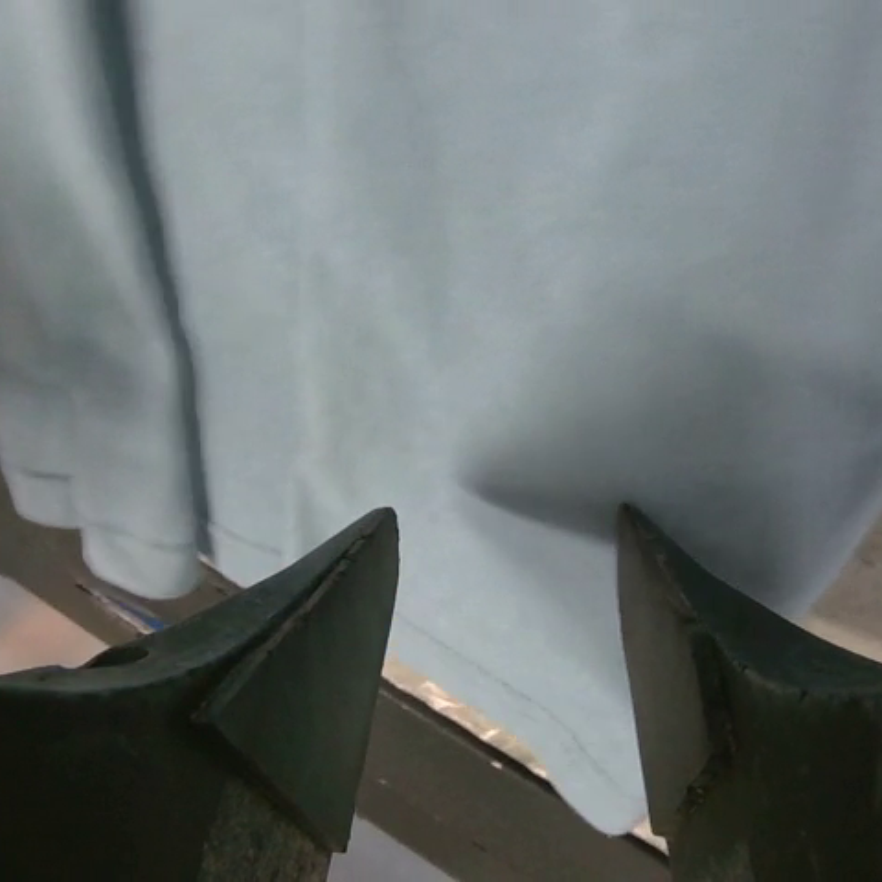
fingers to the teal fabric at [498, 271] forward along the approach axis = 2.5 cm
